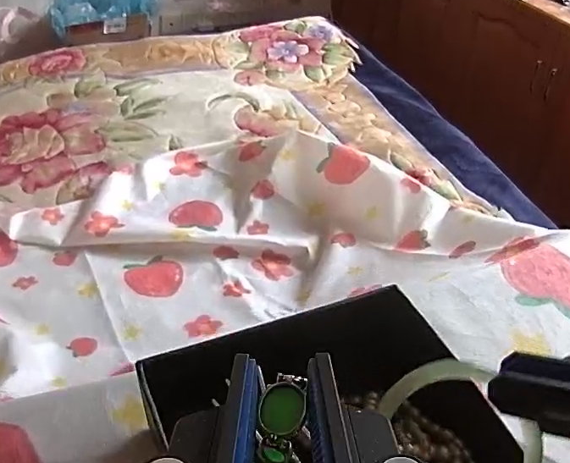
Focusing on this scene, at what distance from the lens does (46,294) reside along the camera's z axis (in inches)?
24.17

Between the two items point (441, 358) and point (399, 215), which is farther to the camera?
point (399, 215)

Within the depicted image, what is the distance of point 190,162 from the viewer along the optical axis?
34.52 inches

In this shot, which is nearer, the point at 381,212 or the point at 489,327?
the point at 489,327

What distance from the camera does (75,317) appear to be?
591mm

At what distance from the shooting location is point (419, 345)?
232mm

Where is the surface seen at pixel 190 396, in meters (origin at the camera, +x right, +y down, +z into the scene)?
(-0.041, 0.071, 0.213)

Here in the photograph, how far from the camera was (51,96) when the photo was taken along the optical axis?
101.8 cm

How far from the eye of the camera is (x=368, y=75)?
3.980 ft

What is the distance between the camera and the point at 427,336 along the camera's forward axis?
22.9cm

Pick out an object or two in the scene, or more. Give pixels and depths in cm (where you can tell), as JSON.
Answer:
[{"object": "pale green jade bangle", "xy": [534, 461]}, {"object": "open black box", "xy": [369, 330], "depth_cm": 24.4}, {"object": "floral cover", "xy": [30, 140], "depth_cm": 89.8}, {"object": "green pendant", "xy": [280, 410], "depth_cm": 11.9}]

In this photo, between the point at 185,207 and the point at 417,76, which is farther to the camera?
the point at 417,76

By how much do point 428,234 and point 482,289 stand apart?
1.100 ft

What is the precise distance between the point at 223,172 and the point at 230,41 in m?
0.555

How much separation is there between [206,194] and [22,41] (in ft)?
4.444

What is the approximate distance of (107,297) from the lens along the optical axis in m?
0.623

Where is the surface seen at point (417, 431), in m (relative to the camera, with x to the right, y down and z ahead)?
(0.058, 0.088, 0.212)

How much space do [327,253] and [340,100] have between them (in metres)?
0.535
